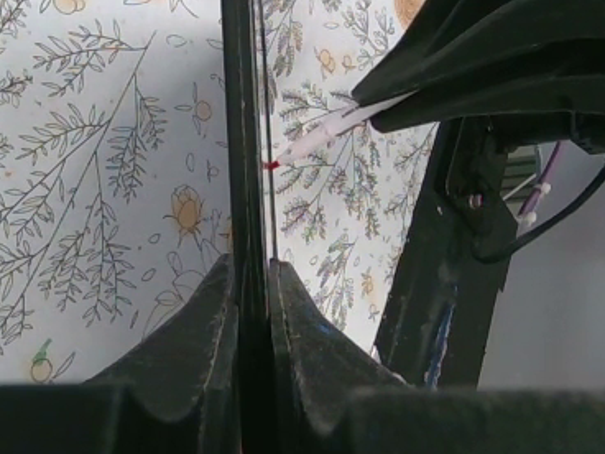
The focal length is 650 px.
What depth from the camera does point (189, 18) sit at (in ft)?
0.949

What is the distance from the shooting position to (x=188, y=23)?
0.946 feet

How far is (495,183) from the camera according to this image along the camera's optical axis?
0.495 m

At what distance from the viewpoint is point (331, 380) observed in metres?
0.081

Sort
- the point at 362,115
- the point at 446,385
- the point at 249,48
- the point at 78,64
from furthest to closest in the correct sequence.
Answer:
1. the point at 446,385
2. the point at 362,115
3. the point at 78,64
4. the point at 249,48

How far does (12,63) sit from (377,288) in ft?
0.778

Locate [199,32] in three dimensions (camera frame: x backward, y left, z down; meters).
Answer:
(-0.293, 0.048, -0.090)

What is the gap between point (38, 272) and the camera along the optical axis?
23.0 cm

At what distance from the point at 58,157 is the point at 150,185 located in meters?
0.043

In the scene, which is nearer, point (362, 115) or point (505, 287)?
point (362, 115)

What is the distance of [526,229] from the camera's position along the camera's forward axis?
0.541 m

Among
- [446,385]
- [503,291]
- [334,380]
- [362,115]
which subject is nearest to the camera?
[334,380]

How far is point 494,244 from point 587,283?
0.203 m

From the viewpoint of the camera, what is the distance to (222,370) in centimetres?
8.7

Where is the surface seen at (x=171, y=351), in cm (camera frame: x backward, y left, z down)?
(-9.0, 1.8, 1.7)

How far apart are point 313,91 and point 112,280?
0.159 metres

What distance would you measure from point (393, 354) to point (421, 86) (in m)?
0.199

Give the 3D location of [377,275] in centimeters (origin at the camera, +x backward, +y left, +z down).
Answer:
(-38.5, -4.3, 2.8)

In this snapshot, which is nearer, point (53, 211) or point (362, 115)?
point (53, 211)

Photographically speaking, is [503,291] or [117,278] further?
[503,291]

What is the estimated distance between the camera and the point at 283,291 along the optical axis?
0.117 meters

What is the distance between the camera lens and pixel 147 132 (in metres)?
0.269
